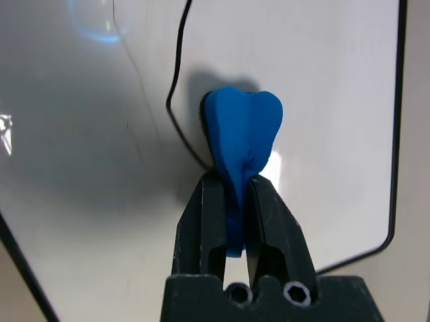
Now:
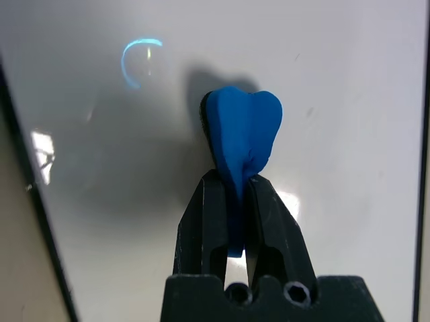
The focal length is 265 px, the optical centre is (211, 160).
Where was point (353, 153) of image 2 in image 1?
[315, 45]
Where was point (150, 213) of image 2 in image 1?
[81, 122]
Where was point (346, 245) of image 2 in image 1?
[314, 155]
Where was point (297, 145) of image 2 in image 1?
[247, 35]
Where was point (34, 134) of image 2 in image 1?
out of view
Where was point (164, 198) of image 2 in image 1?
[96, 103]
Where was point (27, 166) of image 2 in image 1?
out of view
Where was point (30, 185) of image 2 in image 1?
out of view
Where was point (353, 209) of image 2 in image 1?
[320, 113]
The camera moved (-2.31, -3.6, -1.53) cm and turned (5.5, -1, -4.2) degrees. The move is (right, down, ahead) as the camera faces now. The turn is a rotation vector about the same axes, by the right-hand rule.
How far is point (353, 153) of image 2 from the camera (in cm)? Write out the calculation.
Same point in image 1: (315, 45)
Lens distortion: small
Without the rotation = (315, 45) rotated by (-5.5, 1, 4.2) degrees = (324, 81)
Disparity in y = 81 - 153 = -72 px
Pixels from centre = 81 - 160 = -79 px
Depth = (focal length × move down - pixels from centre × move ahead) / disparity = (265 × (-3.6) - (-79) × (-1.53)) / (-72) = (-954 - 120.87) / (-72) = -1074.87 / (-72) = 14.9 cm
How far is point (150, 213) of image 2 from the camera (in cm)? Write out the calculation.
Same point in image 1: (81, 122)
Lens distortion: small
Without the rotation = (81, 122) rotated by (-5.5, 1, 4.2) degrees = (90, 139)
Disparity in y = 139 - 213 = -74 px
Pixels from centre = 139 - 160 = -21 px
Depth = (focal length × move down - pixels from centre × move ahead) / disparity = (265 × (-3.6) - (-21) × (-1.53)) / (-74) = (-954 - 32.13) / (-74) = -986.13 / (-74) = 13.3 cm
